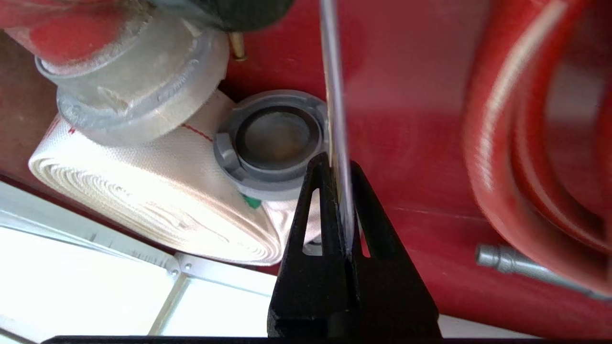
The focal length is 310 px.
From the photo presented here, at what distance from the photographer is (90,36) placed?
0.138 meters

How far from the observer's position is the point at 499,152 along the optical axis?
0.137 meters

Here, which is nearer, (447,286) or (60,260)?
(447,286)

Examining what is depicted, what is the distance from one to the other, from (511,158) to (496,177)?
0.015 meters

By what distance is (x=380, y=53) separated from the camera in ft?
0.780

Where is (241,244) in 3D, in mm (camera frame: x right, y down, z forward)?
(-81, 89, 382)

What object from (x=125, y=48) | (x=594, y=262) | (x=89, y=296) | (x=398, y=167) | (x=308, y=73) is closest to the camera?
(x=125, y=48)

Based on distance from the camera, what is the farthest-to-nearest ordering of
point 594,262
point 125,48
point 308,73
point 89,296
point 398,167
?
1. point 89,296
2. point 398,167
3. point 308,73
4. point 594,262
5. point 125,48

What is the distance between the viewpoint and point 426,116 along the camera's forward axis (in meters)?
0.290

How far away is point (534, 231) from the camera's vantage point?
0.182 meters

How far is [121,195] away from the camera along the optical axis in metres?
0.297

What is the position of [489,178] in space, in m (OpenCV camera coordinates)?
(0.086, 0.003, 0.146)

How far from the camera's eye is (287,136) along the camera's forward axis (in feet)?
0.875

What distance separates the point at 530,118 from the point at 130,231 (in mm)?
413

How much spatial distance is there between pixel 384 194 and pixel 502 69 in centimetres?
35.6

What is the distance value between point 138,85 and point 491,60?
0.158m

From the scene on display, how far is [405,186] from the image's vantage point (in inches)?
16.24

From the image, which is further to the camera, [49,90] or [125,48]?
[49,90]

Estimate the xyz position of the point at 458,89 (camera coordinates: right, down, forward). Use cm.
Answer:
(12.3, -6.7, 25.2)

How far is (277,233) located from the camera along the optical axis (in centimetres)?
33.3

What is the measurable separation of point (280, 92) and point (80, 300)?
1.796 ft

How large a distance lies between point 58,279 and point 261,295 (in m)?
0.431

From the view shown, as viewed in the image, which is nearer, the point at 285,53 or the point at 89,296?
the point at 285,53
